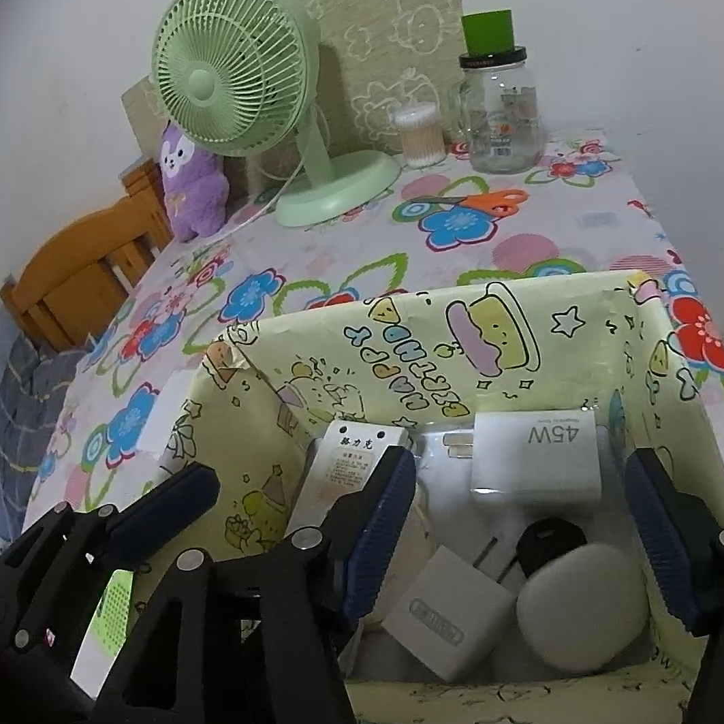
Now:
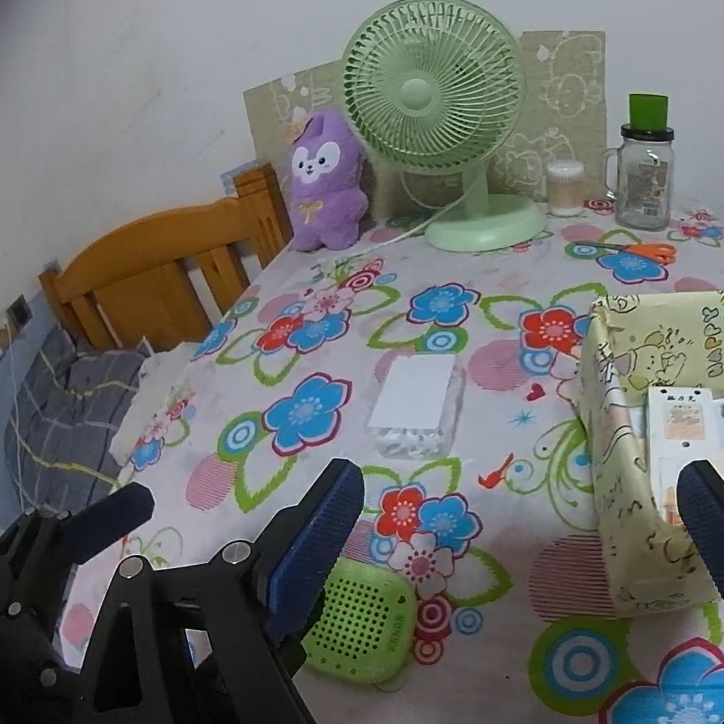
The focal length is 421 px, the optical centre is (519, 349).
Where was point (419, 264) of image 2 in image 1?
[258, 247]
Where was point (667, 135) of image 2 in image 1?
[515, 56]
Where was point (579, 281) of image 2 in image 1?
[384, 253]
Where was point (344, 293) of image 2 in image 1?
[190, 289]
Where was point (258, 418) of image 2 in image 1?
[104, 430]
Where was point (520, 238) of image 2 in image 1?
[357, 202]
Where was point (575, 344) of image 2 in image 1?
hidden
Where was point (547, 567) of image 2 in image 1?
hidden
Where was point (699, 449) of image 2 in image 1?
hidden
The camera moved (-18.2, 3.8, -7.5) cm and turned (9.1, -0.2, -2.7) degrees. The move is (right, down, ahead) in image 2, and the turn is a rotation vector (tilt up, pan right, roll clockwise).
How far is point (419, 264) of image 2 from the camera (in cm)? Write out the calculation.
Match in image 1: (258, 247)
Lens distortion: too large to triangulate
Depth ≈ 51.0 cm
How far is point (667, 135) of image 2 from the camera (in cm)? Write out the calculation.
Match in image 1: (515, 56)
Lens distortion: too large to triangulate
Depth ≈ 46.2 cm
